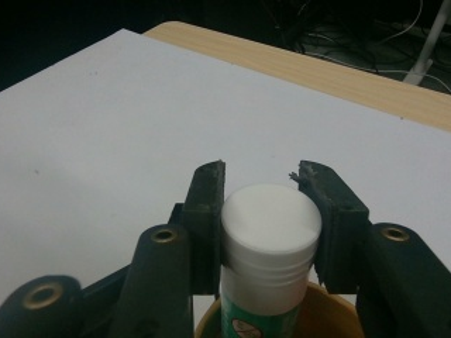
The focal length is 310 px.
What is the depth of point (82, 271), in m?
0.204
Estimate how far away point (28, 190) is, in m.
0.252
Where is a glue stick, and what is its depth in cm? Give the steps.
Location: (269, 214)
Edges: (223, 261), (312, 261)
Apparent size = 312 - 223 = 89 px
Real size ≈ 2.3 cm
Depth = focal length × real size / apparent size = 310 × 2.3 / 89 = 8.0 cm
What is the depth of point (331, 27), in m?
1.735
